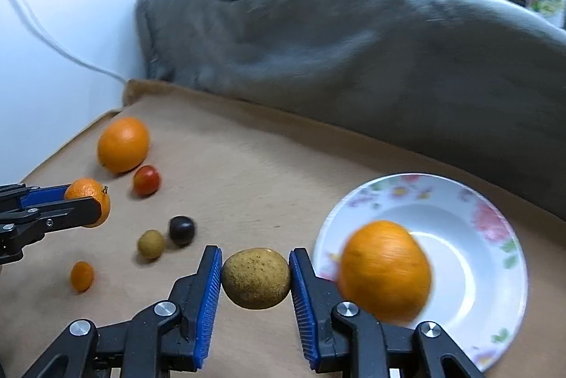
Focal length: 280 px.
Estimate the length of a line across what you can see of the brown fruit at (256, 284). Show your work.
True size ≈ 2.6 cm
Endpoints: (252, 247), (259, 310)
Size in pixels = √((259 - 252)² + (310 - 247)²) = 63 px
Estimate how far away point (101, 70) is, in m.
0.410
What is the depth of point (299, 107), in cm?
31.8
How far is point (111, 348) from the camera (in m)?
0.063
